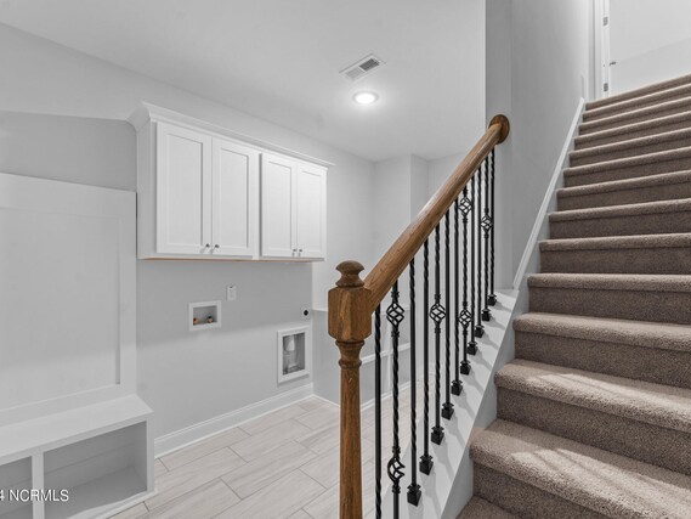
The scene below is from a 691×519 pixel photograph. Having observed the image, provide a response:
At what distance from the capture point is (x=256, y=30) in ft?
7.29

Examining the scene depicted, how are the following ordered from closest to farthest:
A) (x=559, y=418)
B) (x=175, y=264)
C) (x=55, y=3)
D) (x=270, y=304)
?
1. (x=559, y=418)
2. (x=55, y=3)
3. (x=175, y=264)
4. (x=270, y=304)

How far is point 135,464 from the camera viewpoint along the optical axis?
2.42 metres

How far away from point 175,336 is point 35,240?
1.11 metres

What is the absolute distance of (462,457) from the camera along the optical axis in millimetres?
1192

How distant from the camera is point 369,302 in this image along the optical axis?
943 mm

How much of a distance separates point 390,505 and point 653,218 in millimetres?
1853

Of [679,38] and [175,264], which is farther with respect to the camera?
[679,38]

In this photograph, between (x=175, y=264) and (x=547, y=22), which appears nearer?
(x=547, y=22)

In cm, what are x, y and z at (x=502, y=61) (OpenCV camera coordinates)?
(81, -102, 181)

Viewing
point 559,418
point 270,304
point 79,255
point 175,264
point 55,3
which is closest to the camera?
point 559,418

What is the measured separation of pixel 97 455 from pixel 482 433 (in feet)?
8.16

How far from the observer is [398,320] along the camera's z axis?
112 centimetres

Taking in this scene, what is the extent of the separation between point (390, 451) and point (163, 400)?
1.76 meters

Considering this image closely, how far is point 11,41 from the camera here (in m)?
2.13

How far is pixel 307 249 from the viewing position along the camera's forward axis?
3.48 metres

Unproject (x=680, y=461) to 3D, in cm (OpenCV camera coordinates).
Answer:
(99, 60, 103)

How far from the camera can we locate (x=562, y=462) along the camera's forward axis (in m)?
1.10

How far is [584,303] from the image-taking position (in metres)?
1.64

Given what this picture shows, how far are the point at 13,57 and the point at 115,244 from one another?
123 centimetres

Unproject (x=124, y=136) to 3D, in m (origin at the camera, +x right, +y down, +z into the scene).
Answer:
(-1.59, -0.88, 2.55)

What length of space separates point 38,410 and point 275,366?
178 cm

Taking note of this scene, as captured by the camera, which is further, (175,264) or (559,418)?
(175,264)
